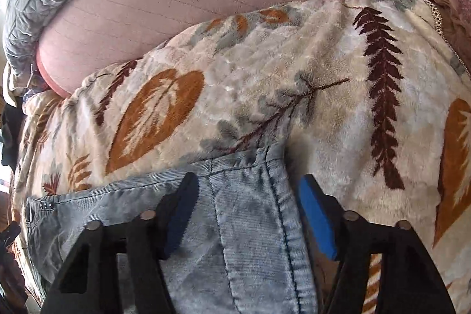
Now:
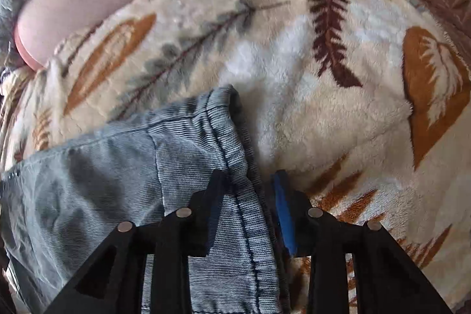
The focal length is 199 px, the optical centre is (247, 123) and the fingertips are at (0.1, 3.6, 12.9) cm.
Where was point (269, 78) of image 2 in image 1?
[333, 179]
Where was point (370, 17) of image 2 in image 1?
[420, 96]
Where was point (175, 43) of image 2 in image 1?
[232, 121]
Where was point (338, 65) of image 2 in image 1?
[389, 164]
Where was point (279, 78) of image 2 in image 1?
[342, 179]
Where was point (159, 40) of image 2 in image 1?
[212, 112]
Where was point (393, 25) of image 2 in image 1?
[438, 103]
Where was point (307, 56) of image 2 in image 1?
[366, 152]
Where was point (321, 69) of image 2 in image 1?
[376, 168]
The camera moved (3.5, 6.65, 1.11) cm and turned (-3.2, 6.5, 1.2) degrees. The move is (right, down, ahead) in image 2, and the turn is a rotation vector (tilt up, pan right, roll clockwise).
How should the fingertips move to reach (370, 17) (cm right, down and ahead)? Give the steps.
In image 1: (420, 96)
Lens distortion: too large to triangulate
Depth by eye ≈ 14.9 cm
Right of the camera ≈ 12.3 cm
Down from the camera ≈ -10.6 cm
Offset = (right, down, depth) - fingertips = (12.3, -10.6, 14.9) - (0.1, 3.6, 12.9) = (12.2, -14.2, 2.0) cm
Between the fingers? no
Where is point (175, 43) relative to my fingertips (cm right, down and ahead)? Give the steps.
In image 1: (232, 121)
Lens distortion: too large to triangulate
Depth by eye ≈ 17.2 cm
Right of the camera ≈ -7.0 cm
Down from the camera ≈ -7.8 cm
Offset = (right, down, depth) - fingertips = (-7.0, -7.8, 17.2) - (0.1, 3.6, 12.9) = (-7.1, -11.4, 4.3) cm
Between the fingers? no
